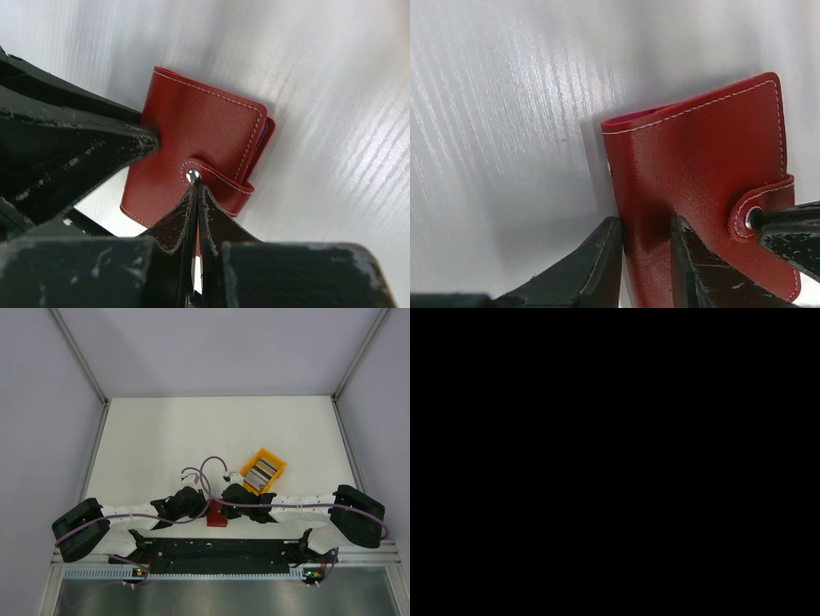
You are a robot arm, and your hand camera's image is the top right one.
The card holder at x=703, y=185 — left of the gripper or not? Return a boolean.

false

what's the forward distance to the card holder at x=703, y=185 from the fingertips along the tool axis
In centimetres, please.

~1.3 cm

